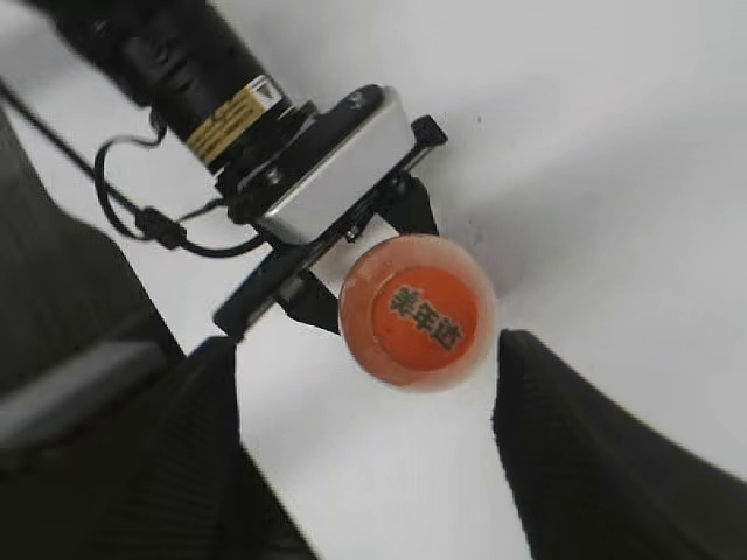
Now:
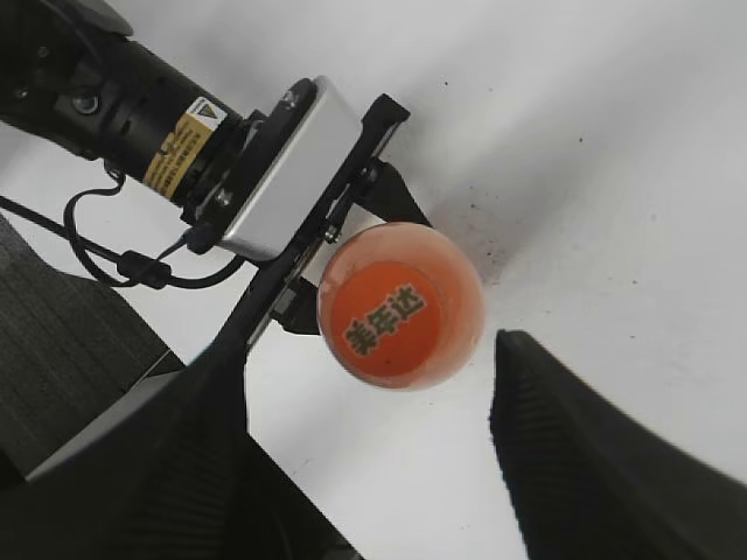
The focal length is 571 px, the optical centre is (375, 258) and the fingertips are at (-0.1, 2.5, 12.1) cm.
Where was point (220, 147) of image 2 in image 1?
[269, 127]
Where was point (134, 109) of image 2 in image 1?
[200, 70]
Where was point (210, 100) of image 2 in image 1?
[270, 81]
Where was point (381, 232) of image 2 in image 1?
[411, 241]
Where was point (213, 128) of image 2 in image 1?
[266, 108]
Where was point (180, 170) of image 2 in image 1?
[226, 140]
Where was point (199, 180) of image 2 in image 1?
[242, 153]
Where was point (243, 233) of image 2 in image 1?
[285, 214]
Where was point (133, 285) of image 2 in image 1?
[146, 240]
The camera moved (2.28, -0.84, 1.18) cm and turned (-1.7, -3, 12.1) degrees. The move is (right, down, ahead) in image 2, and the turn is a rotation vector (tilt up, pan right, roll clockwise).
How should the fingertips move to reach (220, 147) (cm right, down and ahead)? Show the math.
Match in image 1: (269, 127)
Lens distortion: small
With the camera's turn undone = (269, 127) rotated by (1.7, 3, -12.1) degrees = (272, 133)
Parallax in x = 272 - 220 = 52 px
Pixels from centre = 272 - 375 = -103 px
Depth = (focal length * move right - pixels from centre * move ahead) / parallax = (571 * 2.28 - (-103) * 1.18) / 52 = (1301.88 - (-121.54)) / 52 = 1423.42 / 52 = 27.4 cm
Right of the camera = (x - centre x) * depth / focal length = (220 - 375) * 27.4 / 571 = -7.4 cm
Down from the camera = (y - centre y) * depth / focal length = (147 - 258) * 27.4 / 571 = -5.3 cm
From the fingertips = (right, down, depth) - fingertips = (-7.4, -5.3, 27.4) - (-0.1, 2.5, 12.1) = (-7.3, -7.8, 15.3) cm
Would the fingertips close on that exact spot? no
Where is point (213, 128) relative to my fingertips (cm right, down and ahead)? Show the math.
Match in image 1: (266, 108)
Lens distortion: small
With the camera's turn undone = (266, 108) rotated by (1.7, 3, -12.1) degrees = (265, 115)
Parallax in x = 265 - 213 = 52 px
Pixels from centre = 265 - 375 = -110 px
Depth = (focal length * move right - pixels from centre * move ahead) / parallax = (571 * 2.28 - (-110) * 1.18) / 52 = (1301.88 - (-129.8)) / 52 = 1431.68 / 52 = 27.5 cm
Right of the camera = (x - centre x) * depth / focal length = (213 - 375) * 27.5 / 571 = -7.8 cm
Down from the camera = (y - centre y) * depth / focal length = (128 - 258) * 27.5 / 571 = -6.3 cm
From the fingertips = (right, down, depth) - fingertips = (-7.8, -6.3, 27.5) - (-0.1, 2.5, 12.1) = (-7.7, -8.8, 15.4) cm
Would the fingertips close on that exact spot? no
